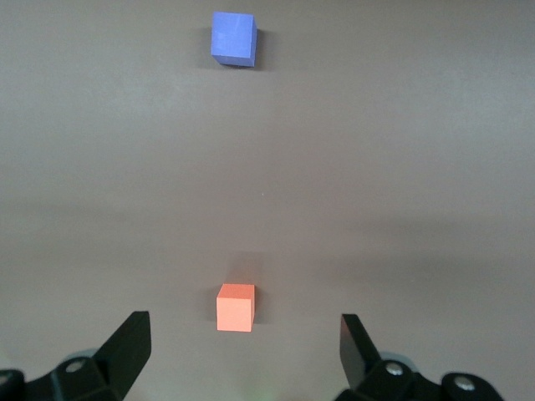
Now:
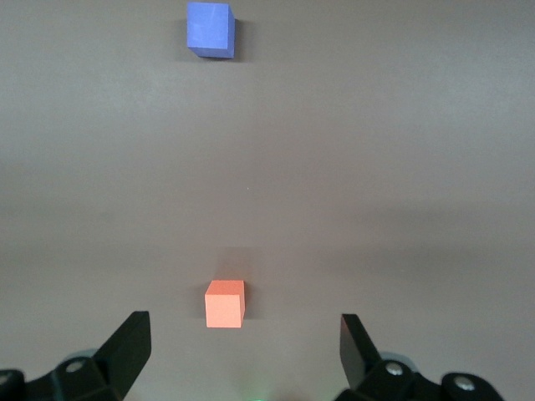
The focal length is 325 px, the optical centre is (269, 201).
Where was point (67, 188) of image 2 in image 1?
[85, 187]
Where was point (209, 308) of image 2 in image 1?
[220, 311]
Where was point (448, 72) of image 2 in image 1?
[464, 87]
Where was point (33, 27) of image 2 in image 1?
[61, 32]
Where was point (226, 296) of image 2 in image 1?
[237, 299]
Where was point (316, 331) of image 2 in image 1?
[324, 338]
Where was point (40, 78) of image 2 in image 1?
[65, 80]
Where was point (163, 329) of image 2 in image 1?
[172, 330]
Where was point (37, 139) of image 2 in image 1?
[58, 138]
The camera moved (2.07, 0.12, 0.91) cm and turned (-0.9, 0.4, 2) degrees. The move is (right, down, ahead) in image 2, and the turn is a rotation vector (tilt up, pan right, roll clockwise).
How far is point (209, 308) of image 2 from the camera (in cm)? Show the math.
Match in image 1: (220, 311)
Lens distortion: small
Without the rotation = (220, 311) rotated by (0.9, -0.4, -2) degrees = (222, 307)
Disparity in x = 222 − 209 = 13 px
Pixels from centre = 222 − 269 = -47 px
Depth = (focal length × move right − pixels from centre × move ahead) ÷ disparity = (325 × 2.07 − (-47) × 0.91) ÷ 13 = (672.75 − (-42.77)) ÷ 13 = 715.52 ÷ 13 = 55.0 cm
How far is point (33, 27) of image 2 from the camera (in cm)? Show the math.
Match in image 1: (61, 32)
Lens distortion: small
Without the rotation = (61, 32) rotated by (0.9, -0.4, -2) degrees = (50, 32)
Disparity in x = 50 − 33 = 17 px
Pixels from centre = 50 − 269 = -219 px
Depth = (focal length × move right − pixels from centre × move ahead) ÷ disparity = (325 × 2.07 − (-219) × 0.91) ÷ 17 = (672.75 − (-199.29)) ÷ 17 = 872.04 ÷ 17 = 51.3 cm
